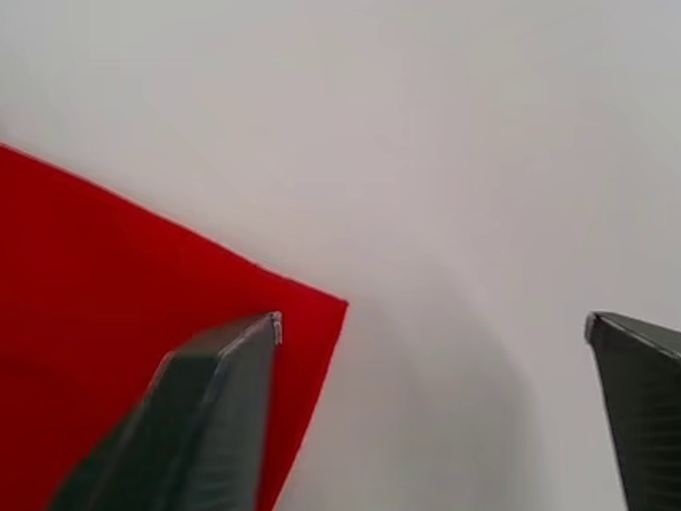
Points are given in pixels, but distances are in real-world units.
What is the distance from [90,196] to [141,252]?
1.4cm

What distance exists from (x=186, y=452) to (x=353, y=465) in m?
0.049

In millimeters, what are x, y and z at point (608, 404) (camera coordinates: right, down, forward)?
(43, 24, 97)

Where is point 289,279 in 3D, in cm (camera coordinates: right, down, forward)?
(-0.9, 0.4, 11.5)

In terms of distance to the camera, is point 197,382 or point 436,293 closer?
point 197,382

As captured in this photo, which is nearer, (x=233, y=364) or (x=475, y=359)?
(x=233, y=364)

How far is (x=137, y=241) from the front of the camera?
11.4 cm

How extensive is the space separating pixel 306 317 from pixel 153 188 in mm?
37

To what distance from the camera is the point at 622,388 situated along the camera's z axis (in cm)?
8.9

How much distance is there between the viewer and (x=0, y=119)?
120 mm

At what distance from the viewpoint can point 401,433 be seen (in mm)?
109

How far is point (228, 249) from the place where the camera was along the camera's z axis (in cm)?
11.5

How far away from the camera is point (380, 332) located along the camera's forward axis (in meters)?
0.115

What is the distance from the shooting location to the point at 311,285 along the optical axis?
116mm

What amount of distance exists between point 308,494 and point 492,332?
1.77 inches

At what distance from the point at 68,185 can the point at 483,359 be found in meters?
0.081

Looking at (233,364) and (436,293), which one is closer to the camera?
(233,364)

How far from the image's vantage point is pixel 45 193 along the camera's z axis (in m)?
0.115

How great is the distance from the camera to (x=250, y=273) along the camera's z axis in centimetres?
11.4

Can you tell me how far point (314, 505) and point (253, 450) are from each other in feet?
0.067

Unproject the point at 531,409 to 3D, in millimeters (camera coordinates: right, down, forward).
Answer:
(35, 28, 113)
